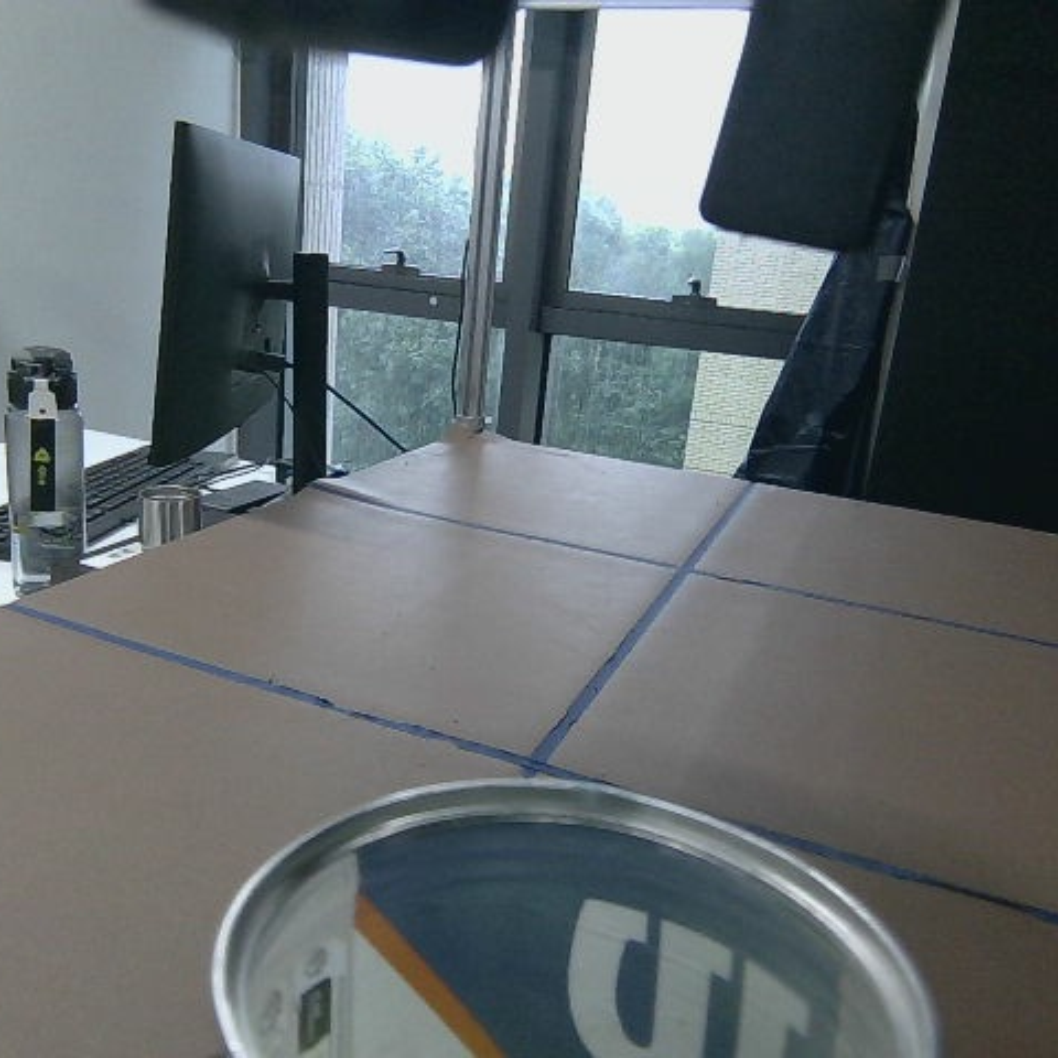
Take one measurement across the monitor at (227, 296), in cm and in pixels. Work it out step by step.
True size ≈ 31.4 cm
Endpoints: (217, 439), (239, 140)
Size in pixels = √((239 − 217)² + (439 − 140)²) = 300 px
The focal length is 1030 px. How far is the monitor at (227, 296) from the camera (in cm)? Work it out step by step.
Distance from the camera = focal length × true size ÷ size in pixels = 1030 × 31.4 ÷ 300 = 107.8 cm
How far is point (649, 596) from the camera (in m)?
0.851
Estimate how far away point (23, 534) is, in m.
0.978
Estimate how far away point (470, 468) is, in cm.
124.1
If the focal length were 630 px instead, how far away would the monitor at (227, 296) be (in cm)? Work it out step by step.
Distance from the camera = focal length × true size ÷ size in pixels = 630 × 31.4 ÷ 300 = 65.9 cm
